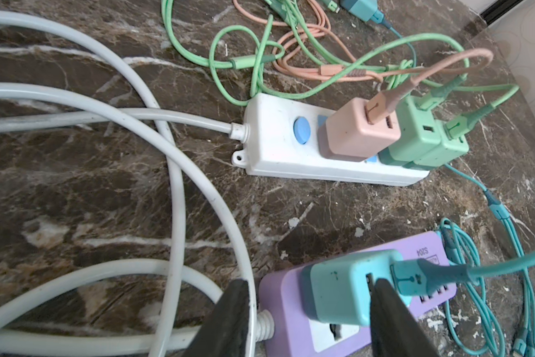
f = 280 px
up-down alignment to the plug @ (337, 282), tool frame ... down 3 centimeters
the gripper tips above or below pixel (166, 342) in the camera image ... above
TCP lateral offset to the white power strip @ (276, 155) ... left 2 centimeters
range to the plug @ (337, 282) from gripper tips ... 5 centimeters
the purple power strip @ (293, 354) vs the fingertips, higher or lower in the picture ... lower
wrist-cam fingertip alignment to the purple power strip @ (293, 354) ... left 1 centimeter, down 7 centimeters
